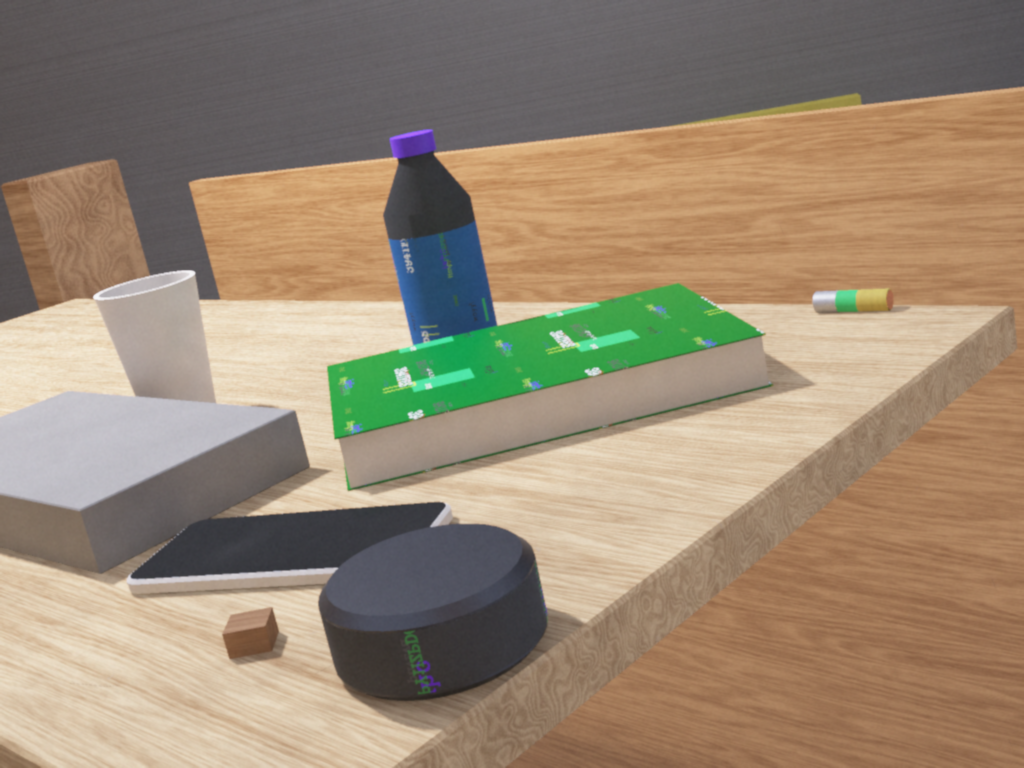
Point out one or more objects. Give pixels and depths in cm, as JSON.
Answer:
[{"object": "battery", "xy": [853, 300], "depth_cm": 81.3}, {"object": "cup", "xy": [160, 336], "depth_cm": 84.4}]

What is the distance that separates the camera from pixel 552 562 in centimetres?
54.4

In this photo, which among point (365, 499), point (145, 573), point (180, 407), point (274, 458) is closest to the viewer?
point (145, 573)

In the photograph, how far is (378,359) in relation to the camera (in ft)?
2.71

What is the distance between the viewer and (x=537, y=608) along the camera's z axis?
470mm

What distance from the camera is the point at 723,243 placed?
1149 mm

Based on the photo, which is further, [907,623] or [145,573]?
[907,623]

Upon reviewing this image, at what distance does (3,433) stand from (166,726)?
16.04 inches

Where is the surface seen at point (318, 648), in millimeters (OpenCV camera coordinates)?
(-79, 108, 510)

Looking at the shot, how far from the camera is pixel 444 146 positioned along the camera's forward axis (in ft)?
10.11

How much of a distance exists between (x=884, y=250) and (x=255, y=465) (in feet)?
1.93

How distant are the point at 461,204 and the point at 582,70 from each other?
2.18 m

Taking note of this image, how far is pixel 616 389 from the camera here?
27.45 inches

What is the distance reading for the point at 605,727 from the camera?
4.922 ft

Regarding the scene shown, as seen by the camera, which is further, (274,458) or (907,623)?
(907,623)

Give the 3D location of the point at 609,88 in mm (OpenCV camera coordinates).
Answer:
(229, -694, 2939)

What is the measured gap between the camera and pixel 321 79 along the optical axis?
3101mm

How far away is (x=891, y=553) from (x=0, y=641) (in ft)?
2.66
